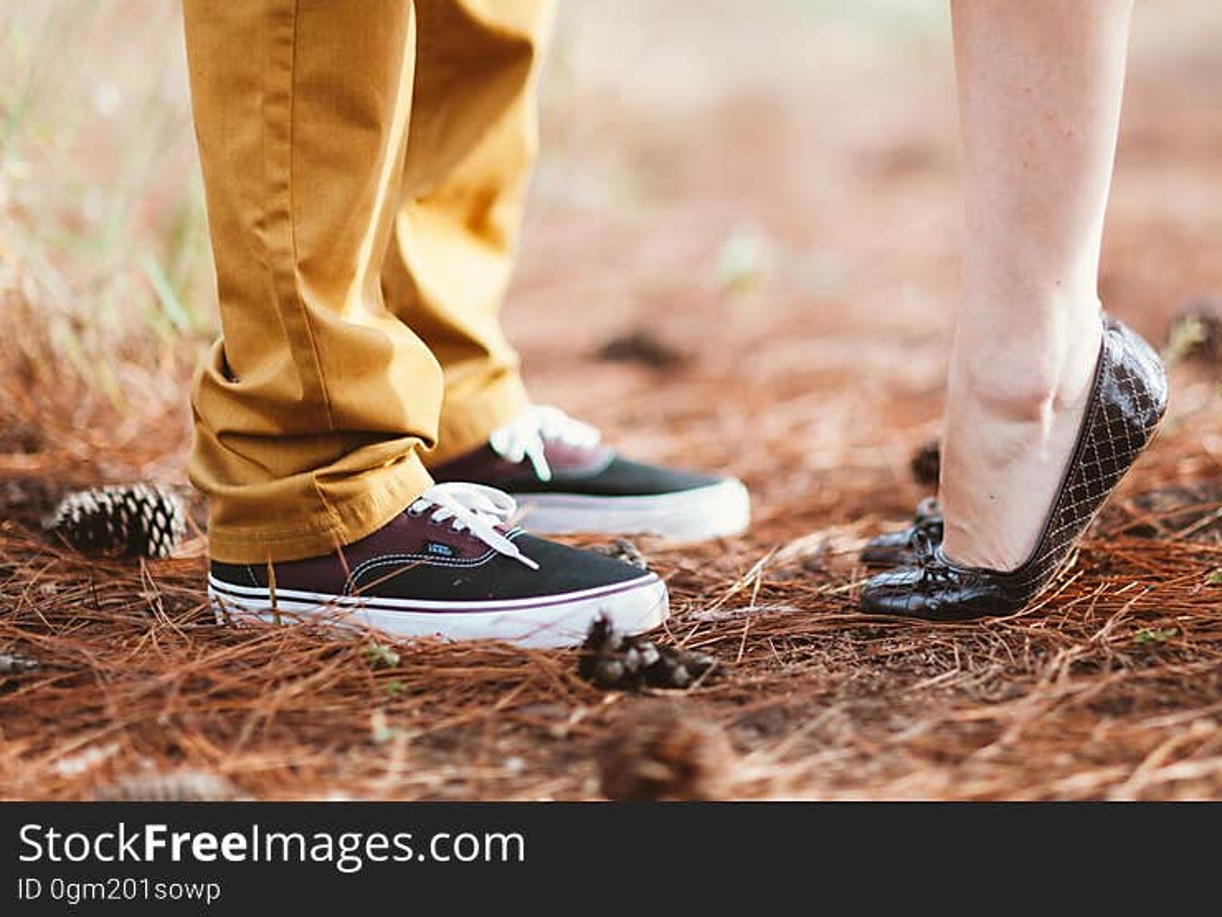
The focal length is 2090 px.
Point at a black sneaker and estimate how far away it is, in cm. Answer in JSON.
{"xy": [448, 580], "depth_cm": 130.6}
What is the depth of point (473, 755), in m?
1.160
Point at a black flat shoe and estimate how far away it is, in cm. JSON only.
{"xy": [1069, 511], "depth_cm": 128.2}
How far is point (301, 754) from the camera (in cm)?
115.5
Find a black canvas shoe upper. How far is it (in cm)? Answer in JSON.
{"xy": [440, 562], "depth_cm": 131.1}
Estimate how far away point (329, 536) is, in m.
1.302
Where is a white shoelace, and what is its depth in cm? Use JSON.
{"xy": [474, 514], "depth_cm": 132.8}
